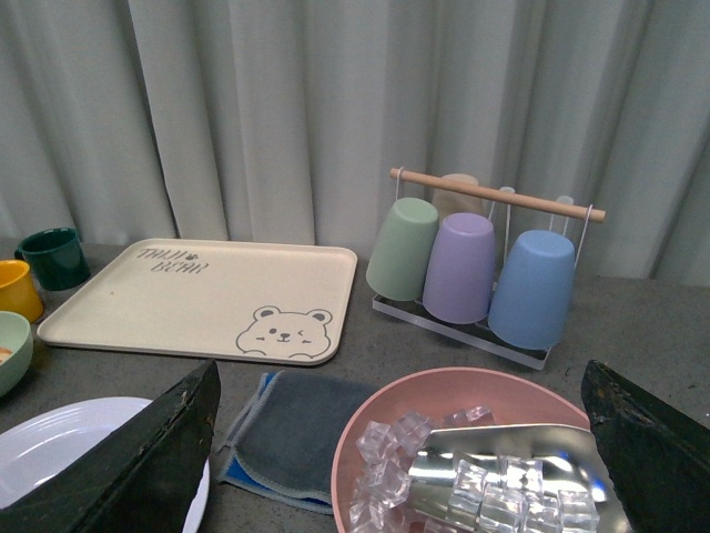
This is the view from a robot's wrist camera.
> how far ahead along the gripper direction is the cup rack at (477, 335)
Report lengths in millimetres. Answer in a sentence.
Along the gripper's pointing direction, the cup rack at (477, 335) lies ahead of the fingertips by 342 mm.
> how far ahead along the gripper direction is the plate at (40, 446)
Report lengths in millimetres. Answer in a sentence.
Along the gripper's pointing direction, the plate at (40, 446) lies ahead of the fingertips by 186 mm.
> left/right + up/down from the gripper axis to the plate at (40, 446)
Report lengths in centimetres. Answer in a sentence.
The alignment correction needed for the plate at (40, 446) in gripper coordinates is 29.3 cm left and 26.4 cm down.
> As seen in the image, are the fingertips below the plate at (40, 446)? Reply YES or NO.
NO.
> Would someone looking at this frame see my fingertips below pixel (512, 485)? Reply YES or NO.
NO.
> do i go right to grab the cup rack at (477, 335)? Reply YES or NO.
YES
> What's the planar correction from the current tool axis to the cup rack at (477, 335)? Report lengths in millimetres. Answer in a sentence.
In the tool frame, pointing the fingers straight at the cup rack at (477, 335) calls for a shift of 136 mm right and 259 mm down.
